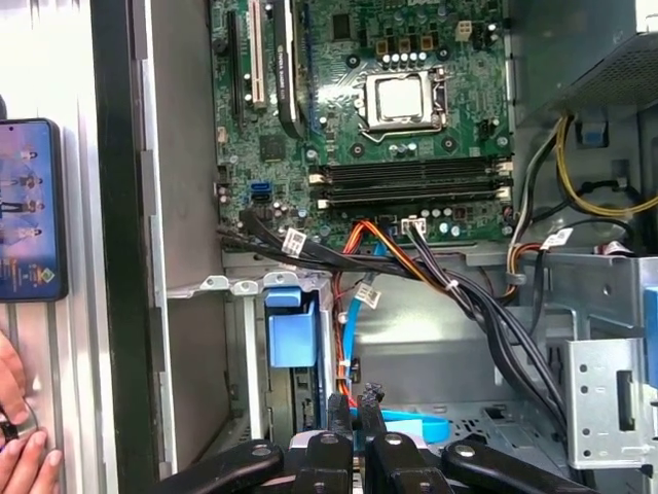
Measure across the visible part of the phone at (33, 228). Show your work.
Real size ≈ 16.5 cm
Edges: (33, 118), (33, 301)
Apparent size = 301 − 118 = 183 px
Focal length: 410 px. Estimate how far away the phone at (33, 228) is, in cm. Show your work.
Depth = focal length × real size / apparent size = 410 × 16.5 / 183 = 37.0 cm
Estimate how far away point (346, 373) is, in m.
0.282
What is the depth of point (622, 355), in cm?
18.7
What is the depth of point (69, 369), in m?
0.381
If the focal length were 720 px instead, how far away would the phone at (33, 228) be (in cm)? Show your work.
Depth = focal length × real size / apparent size = 720 × 16.5 / 183 = 64.9 cm
